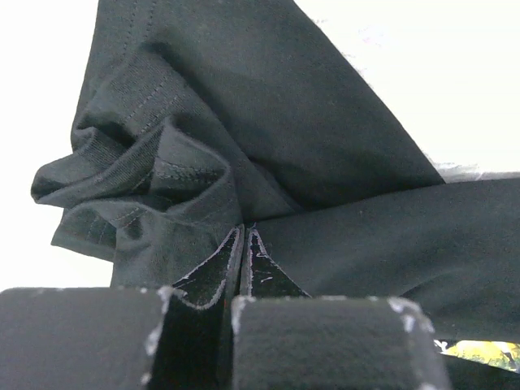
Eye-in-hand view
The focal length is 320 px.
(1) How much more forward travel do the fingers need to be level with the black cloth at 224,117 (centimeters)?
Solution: In the gripper's forward direction, the gap from the tips to the black cloth at 224,117 measures 3.6 cm.
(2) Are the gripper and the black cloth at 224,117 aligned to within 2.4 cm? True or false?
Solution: False.
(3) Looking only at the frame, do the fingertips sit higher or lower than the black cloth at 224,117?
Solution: The fingertips are lower in the frame.
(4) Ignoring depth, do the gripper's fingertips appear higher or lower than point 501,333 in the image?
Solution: In the image, the gripper's fingertips appear higher than point 501,333.
